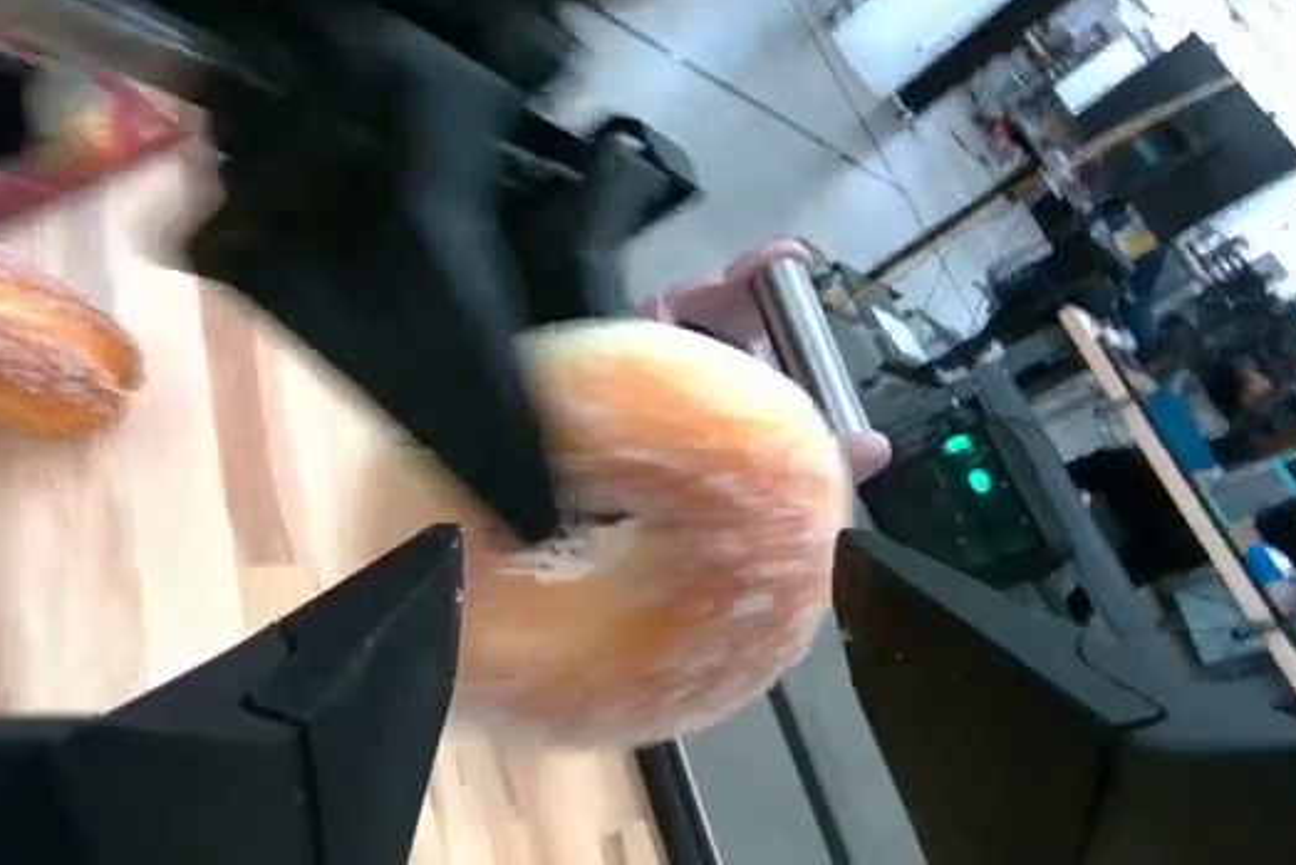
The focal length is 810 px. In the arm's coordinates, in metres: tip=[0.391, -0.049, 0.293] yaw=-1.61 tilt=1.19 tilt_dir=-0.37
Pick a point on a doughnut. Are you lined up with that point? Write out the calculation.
Doughnut: pixel (687, 544)
Where the gripper would land if lowered straight down: below the picture
Error right in the picture ~ 0.016 m
Error up in the picture ~ 0.015 m
Picture right, in the arm's axes = (cos(yaw), sin(yaw)) = (cos(-1.61), sin(-1.61)) = (-0.039, -0.999)
Picture up, in the arm's axes = (-sin(yaw), cos(yaw)) = (0.999, -0.039)
Move = error right * picture right + error up * picture up = 0.016 * (-0.039, -0.999) + 0.015 * (0.999, -0.039) = (0.014, -0.017) m
New position = tip + move = (0.391, -0.049) + (0.014, -0.017) = (0.405, -0.066) m
Length of the move = sqrt(0.014**2 + (-0.017)**2) = 0.022 m
Lined up (within 0.02 m)? 0.022 >= 0.02, so no
